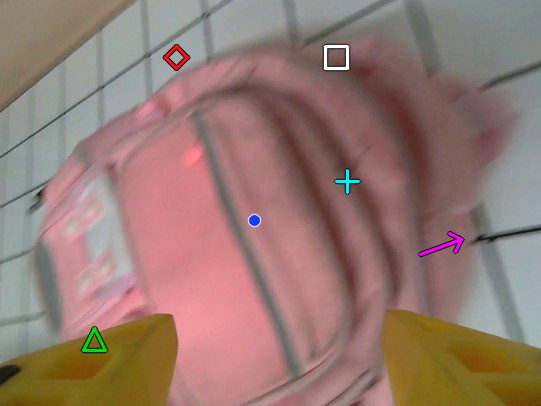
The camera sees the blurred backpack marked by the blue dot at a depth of 23.0 cm.
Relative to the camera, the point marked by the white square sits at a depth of 27.7 cm.
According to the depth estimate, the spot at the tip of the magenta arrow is 21.8 cm from the camera.
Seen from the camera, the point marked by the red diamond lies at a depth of 39.6 cm.
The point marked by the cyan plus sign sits 20.3 cm from the camera.
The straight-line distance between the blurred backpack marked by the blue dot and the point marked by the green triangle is 16.0 cm.
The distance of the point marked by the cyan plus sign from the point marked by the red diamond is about 29.8 cm.
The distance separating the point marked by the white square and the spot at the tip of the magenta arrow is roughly 17.3 cm.
